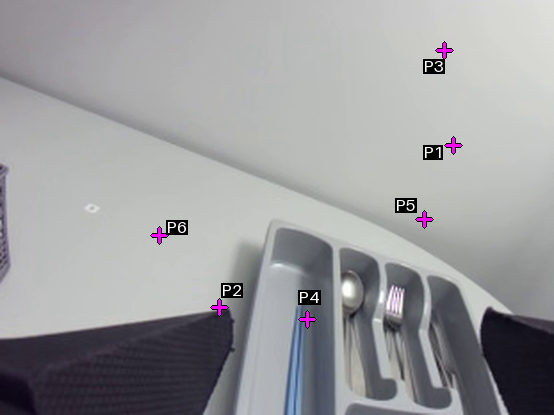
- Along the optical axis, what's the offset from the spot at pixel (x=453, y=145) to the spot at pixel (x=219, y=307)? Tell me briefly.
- Approximately -9.0 in.
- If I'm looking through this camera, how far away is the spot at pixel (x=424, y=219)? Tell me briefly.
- Approximately 29.3 in.
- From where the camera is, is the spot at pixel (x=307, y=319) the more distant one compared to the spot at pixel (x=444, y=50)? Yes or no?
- no
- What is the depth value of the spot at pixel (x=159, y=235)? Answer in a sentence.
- I'd estimate 19.9 in.
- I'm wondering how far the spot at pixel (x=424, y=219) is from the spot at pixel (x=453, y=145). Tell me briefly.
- Straight line: 6.3 in.
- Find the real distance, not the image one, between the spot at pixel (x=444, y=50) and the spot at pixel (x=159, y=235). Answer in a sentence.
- It comes to 20.6 in.
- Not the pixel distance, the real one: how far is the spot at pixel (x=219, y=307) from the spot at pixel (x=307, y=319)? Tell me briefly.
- Close to 4.1 in.
